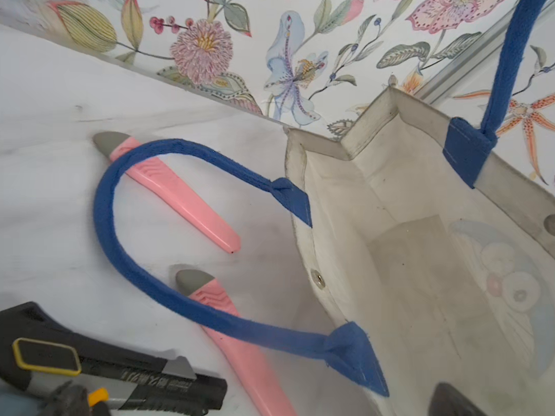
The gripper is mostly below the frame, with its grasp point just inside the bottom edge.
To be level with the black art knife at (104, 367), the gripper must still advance 0.08 metres.
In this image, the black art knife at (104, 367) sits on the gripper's left.
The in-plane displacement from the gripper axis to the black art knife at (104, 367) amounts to 0.09 metres left and 0.08 metres down.
